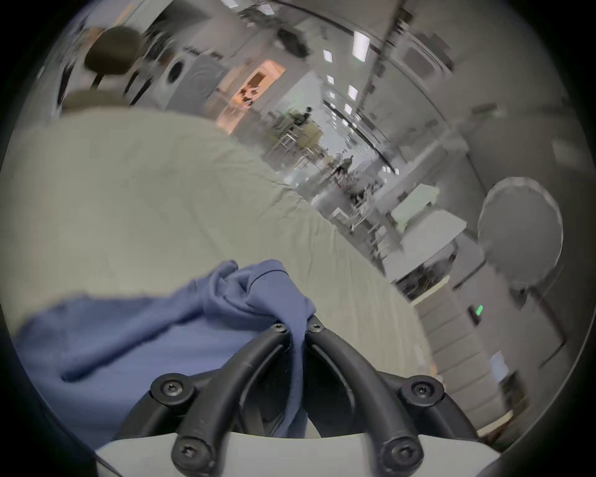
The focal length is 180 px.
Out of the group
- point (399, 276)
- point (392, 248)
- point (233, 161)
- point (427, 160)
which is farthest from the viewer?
point (427, 160)

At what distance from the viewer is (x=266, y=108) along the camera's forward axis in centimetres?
536.6

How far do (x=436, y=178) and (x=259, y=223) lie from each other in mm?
6820

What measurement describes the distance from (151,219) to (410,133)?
8.636 m

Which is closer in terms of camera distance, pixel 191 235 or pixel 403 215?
pixel 191 235

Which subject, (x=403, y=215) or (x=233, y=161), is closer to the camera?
(x=233, y=161)

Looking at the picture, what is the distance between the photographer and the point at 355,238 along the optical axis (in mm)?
3627

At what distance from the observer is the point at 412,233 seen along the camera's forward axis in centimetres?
329.8

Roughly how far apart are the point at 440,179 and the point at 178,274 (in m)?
7.174

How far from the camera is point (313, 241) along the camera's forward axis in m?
0.711

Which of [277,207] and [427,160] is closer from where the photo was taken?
[277,207]

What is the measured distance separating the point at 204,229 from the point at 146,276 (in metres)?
0.168

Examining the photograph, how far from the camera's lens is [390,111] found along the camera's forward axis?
18.082ft

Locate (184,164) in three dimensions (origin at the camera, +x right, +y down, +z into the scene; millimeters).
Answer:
(-337, -221, 425)

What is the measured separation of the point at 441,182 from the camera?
4729 mm

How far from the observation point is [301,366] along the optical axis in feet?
0.272

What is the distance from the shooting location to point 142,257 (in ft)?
0.689

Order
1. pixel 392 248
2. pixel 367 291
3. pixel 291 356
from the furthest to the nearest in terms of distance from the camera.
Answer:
pixel 392 248
pixel 367 291
pixel 291 356

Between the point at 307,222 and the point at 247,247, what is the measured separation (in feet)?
1.446

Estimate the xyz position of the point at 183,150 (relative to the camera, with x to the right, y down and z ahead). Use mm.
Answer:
(-382, -296, 461)

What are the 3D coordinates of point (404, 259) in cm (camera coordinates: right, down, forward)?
(199.5, 37.6, 293.0)

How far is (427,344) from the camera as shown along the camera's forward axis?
33.08 inches

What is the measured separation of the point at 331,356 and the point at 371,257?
383.4 centimetres
